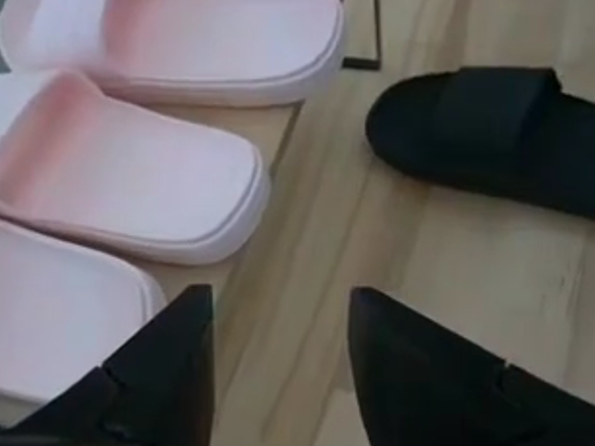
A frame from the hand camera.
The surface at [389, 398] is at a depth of 3.5 inches.
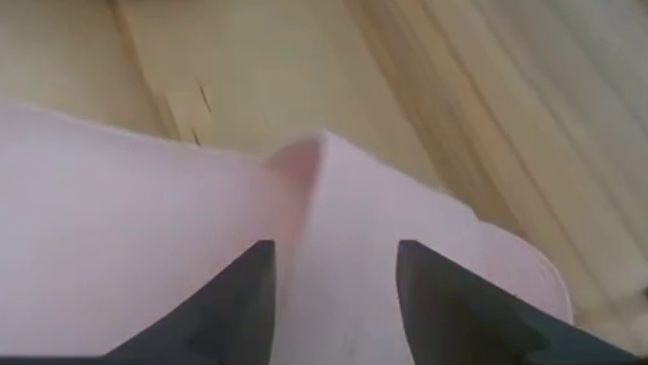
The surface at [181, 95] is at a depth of 7.9 inches.
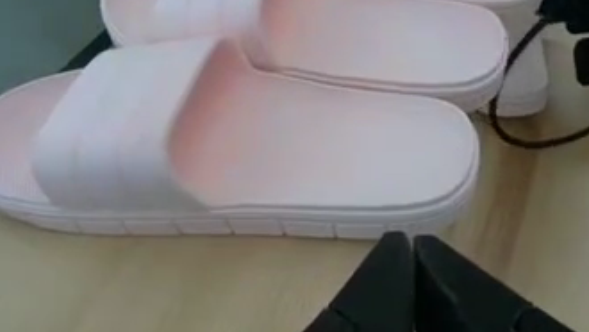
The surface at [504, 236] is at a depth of 17.2 inches.
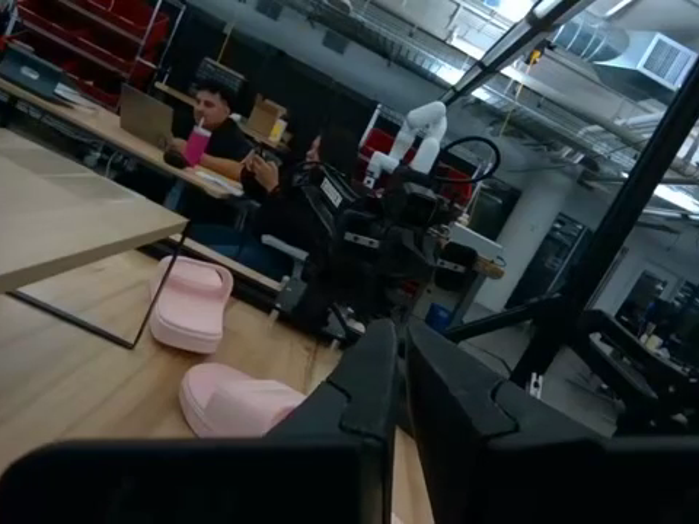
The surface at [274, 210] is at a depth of 80.9 inches.
